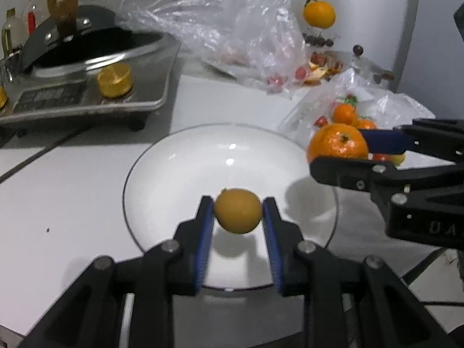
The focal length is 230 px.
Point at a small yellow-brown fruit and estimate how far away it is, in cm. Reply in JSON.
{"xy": [238, 215], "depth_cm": 10.7}
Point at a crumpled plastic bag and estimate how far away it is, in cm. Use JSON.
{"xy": [253, 20], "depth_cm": 35.3}
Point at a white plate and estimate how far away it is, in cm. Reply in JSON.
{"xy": [179, 167], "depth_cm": 21.7}
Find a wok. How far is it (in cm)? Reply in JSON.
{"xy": [103, 47], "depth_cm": 29.0}
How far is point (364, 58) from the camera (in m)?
0.492
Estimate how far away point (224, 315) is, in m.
0.121
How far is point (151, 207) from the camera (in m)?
0.175
